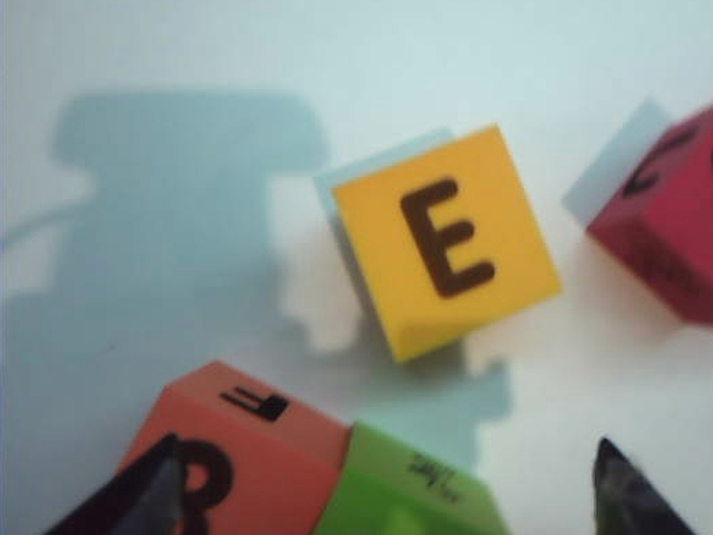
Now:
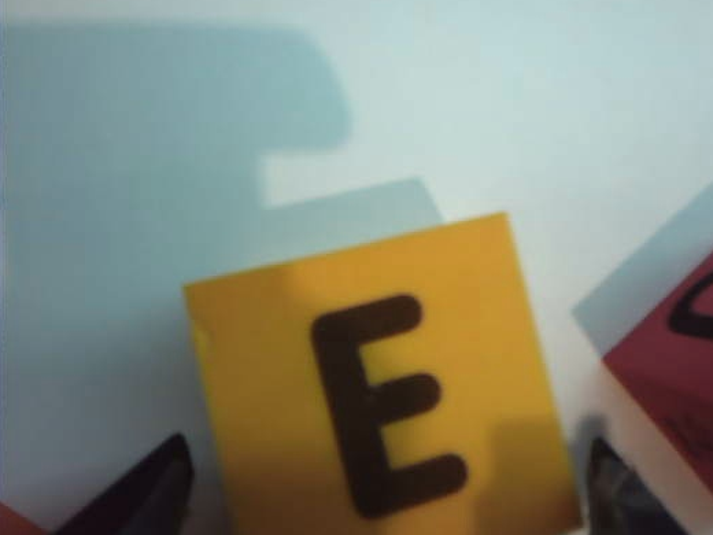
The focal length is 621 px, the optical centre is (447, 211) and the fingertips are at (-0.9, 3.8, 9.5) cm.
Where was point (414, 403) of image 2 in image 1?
[460, 236]
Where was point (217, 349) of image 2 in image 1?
[354, 218]
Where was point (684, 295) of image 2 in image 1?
[634, 175]
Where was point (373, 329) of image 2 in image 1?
[433, 199]
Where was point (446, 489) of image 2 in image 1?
[484, 278]
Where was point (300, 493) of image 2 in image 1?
[408, 289]
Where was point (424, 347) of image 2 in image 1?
[462, 206]
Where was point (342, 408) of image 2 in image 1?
[423, 243]
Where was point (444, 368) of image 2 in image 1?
[475, 216]
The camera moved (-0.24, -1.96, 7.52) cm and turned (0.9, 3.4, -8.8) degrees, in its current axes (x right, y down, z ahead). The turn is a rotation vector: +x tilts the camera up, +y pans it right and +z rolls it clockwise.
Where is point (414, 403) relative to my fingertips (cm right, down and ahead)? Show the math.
Match in image 1: (460, 236)
Lens distortion: small
With the camera's turn undone = (460, 236) rotated by (-0.9, -3.4, 8.8) degrees = (419, 245)
Shift in y = 245 - 403 = -158 px
Pixels from centre = 245 - 211 = 34 px
Depth = (focal length * move down - pixels from centre * move ahead) / shift = (621 * (-1.96) - 34 * 7.52) / (-158) = (-1217.16 - 255.68) / (-158) = -1472.84 / (-158) = 9.3 cm
Right of the camera = (x - centre x) * depth / focal length = (414 - 447) * 9.3 / 621 = -0.5 cm
Down from the camera = (y - centre y) * depth / focal length = (403 - 211) * 9.3 / 621 = 2.9 cm
Offset = (right, down, depth) - fingertips = (-0.5, 2.9, 9.3) - (-0.9, 3.8, 9.5) = (0.4, -0.9, -0.2) cm
Between the fingers? yes
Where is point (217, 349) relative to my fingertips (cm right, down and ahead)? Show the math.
Match in image 1: (354, 218)
Lens distortion: small
With the camera's turn undone = (354, 218) rotated by (-0.9, -3.4, 8.8) degrees = (315, 211)
Shift in y = 211 - 349 = -138 px
Pixels from centre = 211 - 211 = 0 px
Depth = (focal length * move down - pixels from centre * move ahead) / shift = (621 * (-1.96) - 0 * 7.52) / (-138) = (-1217.16 - 0) / (-138) = -1217.16 / (-138) = 8.8 cm
Right of the camera = (x - centre x) * depth / focal length = (217 - 447) * 8.8 / 621 = -3.3 cm
Down from the camera = (y - centre y) * depth / focal length = (349 - 211) * 8.8 / 621 = 2.0 cm
Offset = (right, down, depth) - fingertips = (-3.3, 2.0, 8.8) - (-0.9, 3.8, 9.5) = (-2.4, -1.8, -0.7) cm
Between the fingers? no
